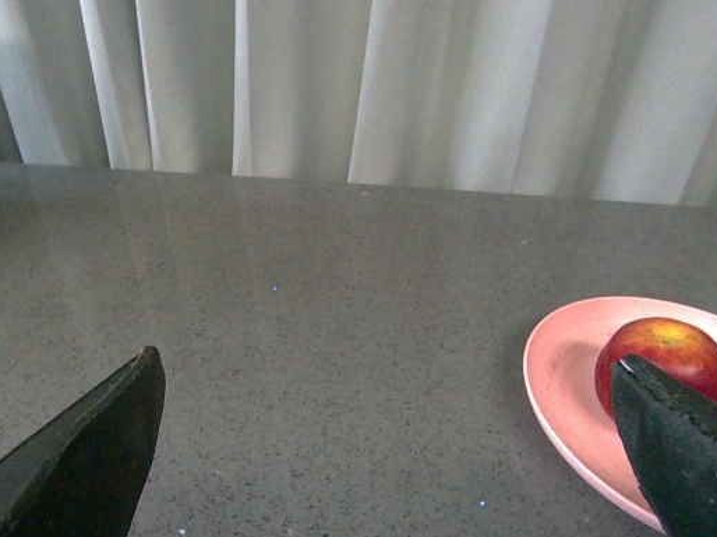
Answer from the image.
what depth is the apple at pixel <668, 350> at
(in millimeters)
~366 mm
How far does the camera sit from the spot at pixel <98, 48>? (in millimeters)
~639 mm
Is the spot at pixel <154, 162> less than 1400 mm out from the lens? True or false?
true
In this image, which is closer: the spot at pixel <189, 434> or the spot at pixel <529, 105>?
the spot at pixel <189, 434>
Calculate the distance from the spot at pixel <553, 195> to the apple at pixel <668, 350>. (in millimeters)
~395 mm
